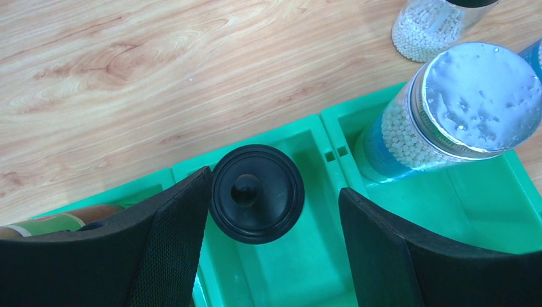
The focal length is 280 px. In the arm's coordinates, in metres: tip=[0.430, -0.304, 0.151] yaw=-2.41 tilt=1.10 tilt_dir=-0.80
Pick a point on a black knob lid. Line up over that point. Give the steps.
Black knob lid: pixel (258, 188)
Spot straight below the gripper: (276, 193)
Gap right in the picture ≈ -0.009 m
Gap up in the picture ≈ 0.002 m
Picture right, in the arm's axes = (cos(yaw), sin(yaw)) = (cos(-2.41), sin(-2.41)) = (-0.744, -0.668)
Picture up, in the arm's axes = (-sin(yaw), cos(yaw)) = (0.668, -0.744)
Move = gap right * picture right + gap up * picture up = -0.009 * (-0.744, -0.668) + 0.002 * (0.668, -0.744) = (0.008, 0.005) m
Goal = tip + move = (0.430, -0.304) + (0.008, 0.005) = (0.438, -0.299) m
Length of the move = sqrt(0.008^2 + 0.005^2) = 0.009 m
Lined up before moving (within 0.02 m)? 0.009 < 0.02, so yes
